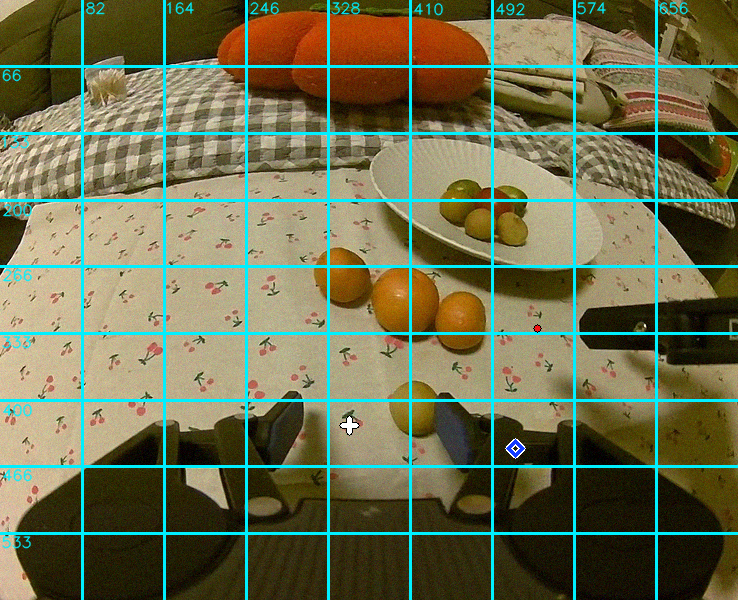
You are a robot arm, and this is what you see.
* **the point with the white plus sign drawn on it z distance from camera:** 7.0 inches.
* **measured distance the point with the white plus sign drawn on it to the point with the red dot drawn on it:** 5.8 inches.
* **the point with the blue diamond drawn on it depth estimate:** 3.0 inches.
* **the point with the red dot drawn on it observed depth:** 9.2 inches.
